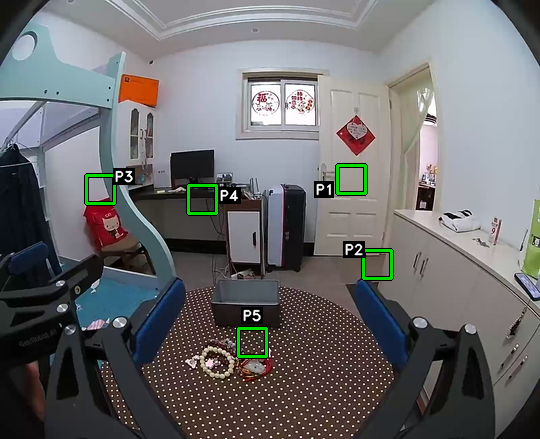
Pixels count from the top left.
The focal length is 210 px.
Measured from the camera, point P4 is 2.36 m away.
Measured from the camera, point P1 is 2.09 m away.
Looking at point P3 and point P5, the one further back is point P3.
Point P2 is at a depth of 2.11 m.
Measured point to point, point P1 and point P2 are 1.00 m apart.
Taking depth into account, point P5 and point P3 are 2.11 m apart.
